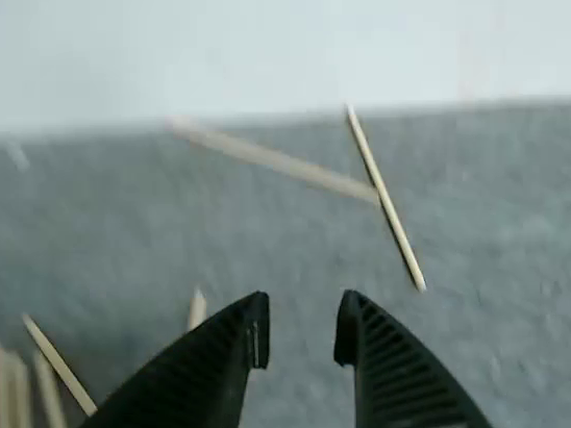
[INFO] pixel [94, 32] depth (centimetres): 35.5
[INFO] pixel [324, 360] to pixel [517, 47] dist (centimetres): 31.9
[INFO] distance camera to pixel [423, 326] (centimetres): 28.9
